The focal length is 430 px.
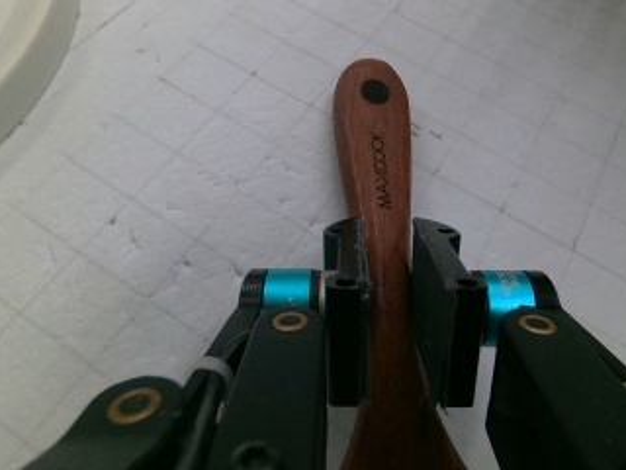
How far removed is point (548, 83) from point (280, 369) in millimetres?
152

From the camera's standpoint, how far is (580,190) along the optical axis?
0.435ft

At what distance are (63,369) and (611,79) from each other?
204 millimetres

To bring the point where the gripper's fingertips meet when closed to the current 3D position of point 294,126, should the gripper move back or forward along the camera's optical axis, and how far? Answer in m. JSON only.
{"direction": "forward", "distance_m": 0.027}

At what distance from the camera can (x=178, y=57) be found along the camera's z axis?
0.150 m

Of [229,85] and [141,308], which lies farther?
[229,85]

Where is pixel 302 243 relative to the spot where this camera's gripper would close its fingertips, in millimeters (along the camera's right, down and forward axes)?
(-21, -5, 10)

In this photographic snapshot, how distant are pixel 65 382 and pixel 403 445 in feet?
0.265

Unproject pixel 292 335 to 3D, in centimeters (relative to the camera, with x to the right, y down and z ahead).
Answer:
(-0.3, 1.5, 6.5)

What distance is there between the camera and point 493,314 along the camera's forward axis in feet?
0.235

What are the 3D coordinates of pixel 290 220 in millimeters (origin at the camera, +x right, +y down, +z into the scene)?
(-6, -4, 125)

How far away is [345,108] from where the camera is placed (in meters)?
0.111

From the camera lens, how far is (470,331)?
2.74 inches

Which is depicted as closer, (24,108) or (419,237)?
(419,237)

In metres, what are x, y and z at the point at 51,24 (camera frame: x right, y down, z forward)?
(-0.084, -0.068, 0.144)

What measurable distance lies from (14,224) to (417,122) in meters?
0.124

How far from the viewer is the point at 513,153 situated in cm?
13.8

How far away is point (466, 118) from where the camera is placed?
0.144m

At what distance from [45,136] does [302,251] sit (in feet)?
0.284

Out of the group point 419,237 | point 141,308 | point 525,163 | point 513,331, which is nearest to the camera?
point 513,331

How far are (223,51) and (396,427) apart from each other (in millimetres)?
133

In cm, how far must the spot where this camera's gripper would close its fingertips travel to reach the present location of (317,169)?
3.9

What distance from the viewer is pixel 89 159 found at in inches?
5.20

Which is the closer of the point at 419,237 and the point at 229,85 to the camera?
the point at 419,237

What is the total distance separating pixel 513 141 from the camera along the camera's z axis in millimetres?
140

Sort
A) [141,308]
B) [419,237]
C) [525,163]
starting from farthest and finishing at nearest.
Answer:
[525,163] > [141,308] > [419,237]

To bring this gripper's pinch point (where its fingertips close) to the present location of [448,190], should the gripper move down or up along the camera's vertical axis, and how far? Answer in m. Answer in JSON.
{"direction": "up", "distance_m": 0.021}
